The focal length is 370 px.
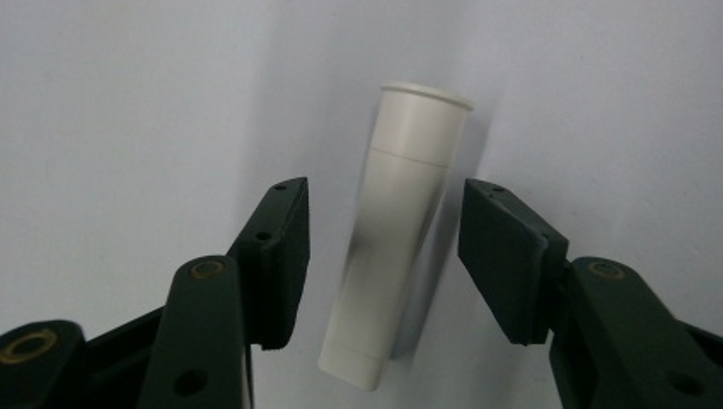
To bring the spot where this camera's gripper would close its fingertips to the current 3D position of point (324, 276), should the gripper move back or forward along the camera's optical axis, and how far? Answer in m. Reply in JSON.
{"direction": "forward", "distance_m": 0.025}

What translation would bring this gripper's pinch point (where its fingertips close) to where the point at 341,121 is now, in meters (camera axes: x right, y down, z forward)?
(-0.017, -0.037, 0.017)

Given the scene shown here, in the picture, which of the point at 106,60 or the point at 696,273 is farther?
the point at 106,60

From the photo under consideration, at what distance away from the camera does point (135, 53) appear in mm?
154

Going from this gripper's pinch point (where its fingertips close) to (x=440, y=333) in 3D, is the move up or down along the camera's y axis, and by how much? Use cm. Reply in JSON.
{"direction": "down", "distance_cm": 3.7}

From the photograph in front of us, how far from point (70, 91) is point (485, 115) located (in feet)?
0.590

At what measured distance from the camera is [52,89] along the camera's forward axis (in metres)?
0.170

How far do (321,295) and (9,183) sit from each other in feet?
0.573

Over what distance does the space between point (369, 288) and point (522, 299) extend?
0.045 m

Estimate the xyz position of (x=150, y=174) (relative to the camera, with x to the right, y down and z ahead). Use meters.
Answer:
(-0.090, -0.013, 0.158)

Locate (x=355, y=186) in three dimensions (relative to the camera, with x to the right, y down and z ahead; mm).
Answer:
(-2, -6, 131)

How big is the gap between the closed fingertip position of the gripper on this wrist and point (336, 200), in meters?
0.029

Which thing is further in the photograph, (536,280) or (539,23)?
(539,23)

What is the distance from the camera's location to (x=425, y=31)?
11.9cm

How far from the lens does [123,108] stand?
6.24 inches

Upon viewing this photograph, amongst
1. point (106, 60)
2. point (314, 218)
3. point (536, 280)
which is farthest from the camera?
point (106, 60)

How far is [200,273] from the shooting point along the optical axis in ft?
0.220

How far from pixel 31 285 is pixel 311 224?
0.162m

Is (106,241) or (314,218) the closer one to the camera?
(314,218)

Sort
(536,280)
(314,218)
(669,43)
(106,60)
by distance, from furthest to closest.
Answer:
(106,60), (314,218), (669,43), (536,280)

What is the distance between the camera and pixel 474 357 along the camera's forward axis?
12.5cm

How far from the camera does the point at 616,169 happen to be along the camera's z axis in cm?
10.7

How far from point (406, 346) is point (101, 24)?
18.2cm

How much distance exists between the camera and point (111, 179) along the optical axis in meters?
0.165

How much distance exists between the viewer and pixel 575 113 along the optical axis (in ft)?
0.357

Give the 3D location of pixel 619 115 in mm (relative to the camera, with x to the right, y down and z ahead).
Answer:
(74, -26, 105)

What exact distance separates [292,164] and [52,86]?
128 mm
